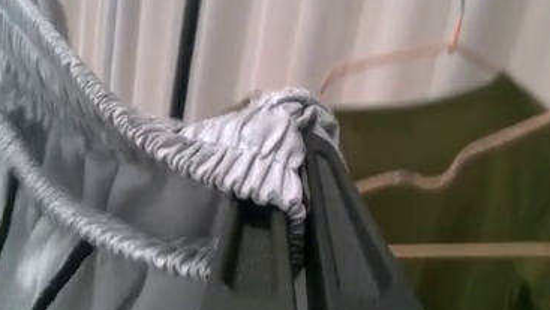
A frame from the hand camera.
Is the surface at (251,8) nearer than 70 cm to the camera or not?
No
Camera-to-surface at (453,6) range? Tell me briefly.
I'd say 99.4 cm.
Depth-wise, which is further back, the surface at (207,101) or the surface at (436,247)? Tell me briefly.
It's the surface at (207,101).
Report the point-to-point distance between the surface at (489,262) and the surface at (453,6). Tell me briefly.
Roughly 66.2 cm in a straight line.
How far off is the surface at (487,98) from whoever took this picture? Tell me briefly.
About 46.3 cm from the camera.
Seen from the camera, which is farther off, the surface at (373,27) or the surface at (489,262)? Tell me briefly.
I think the surface at (373,27).
